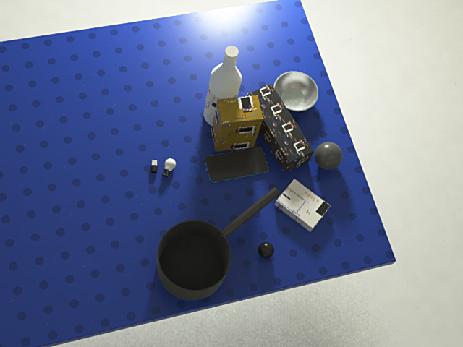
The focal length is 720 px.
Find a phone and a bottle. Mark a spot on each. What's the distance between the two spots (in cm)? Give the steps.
Phone: at (236, 165), depth ≈ 184.2 cm
Bottle: at (223, 82), depth ≈ 170.5 cm
Offset across the image ≈ 19.6 cm
Depth offset = 184.2 - 170.5 = 13.7 cm
Straight-line distance = √(offset across the image² + depth offset²) = √(19.6² + 13.7²) = 23.9 cm
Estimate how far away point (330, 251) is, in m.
1.788
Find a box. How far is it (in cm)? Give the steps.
Location: (302, 204)
Opposite edges: (284, 191), (320, 218)
Size in the image = √((320 - 284)² + (218 - 191)²) = 45 px
True size ≈ 11.1 cm
Distance = focal length · true size / size in the image = 720 · 11.1 / 45 = 177.6 cm
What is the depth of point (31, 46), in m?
1.919
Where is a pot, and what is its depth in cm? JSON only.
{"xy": [200, 254], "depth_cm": 173.9}
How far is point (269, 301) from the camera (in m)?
2.615
